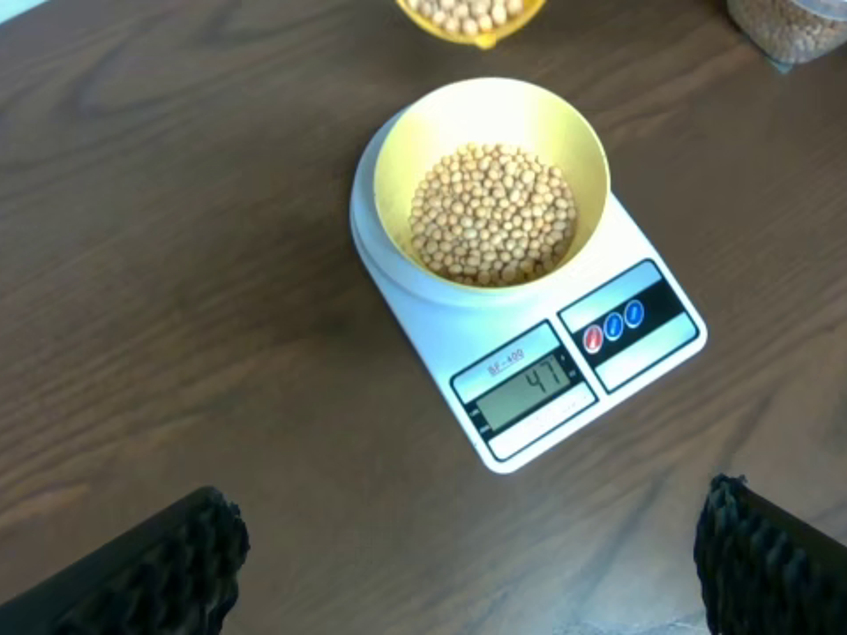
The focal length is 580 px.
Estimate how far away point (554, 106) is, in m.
0.30
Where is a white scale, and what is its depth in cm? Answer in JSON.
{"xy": [535, 358], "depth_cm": 32.6}
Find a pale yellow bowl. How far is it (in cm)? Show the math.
Pixel: (480, 112)
Edges: (388, 133), (592, 235)
Size in pixels = √((592 − 388)² + (235 − 133)²) = 228 px
Real size ≈ 11.9 cm
Depth = focal length × real size / size in pixels = 580 × 11.9 / 228 = 30.3 cm
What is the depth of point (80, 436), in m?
0.34
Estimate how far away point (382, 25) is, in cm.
41.9
